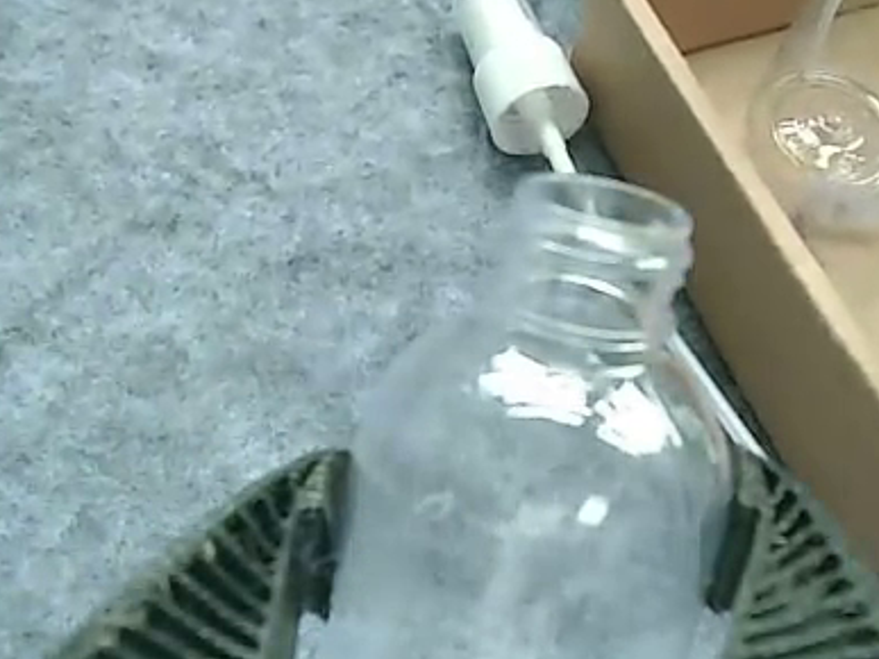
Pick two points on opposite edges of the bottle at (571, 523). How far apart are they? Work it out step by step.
Real size ≈ 4.0 cm
Endpoints: (354, 483), (700, 548)
Size in pixels = √((700 − 354)² + (548 − 483)²) = 352 px
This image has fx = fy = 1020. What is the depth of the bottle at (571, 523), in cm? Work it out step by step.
Distance = focal length × real size / size in pixels = 1020 × 4.0 / 352 = 11.6 cm
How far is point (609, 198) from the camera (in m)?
0.115
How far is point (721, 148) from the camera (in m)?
0.191
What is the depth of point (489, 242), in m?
0.222
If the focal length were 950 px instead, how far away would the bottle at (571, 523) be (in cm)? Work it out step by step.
Distance = focal length × real size / size in pixels = 950 × 4.0 / 352 = 10.8 cm
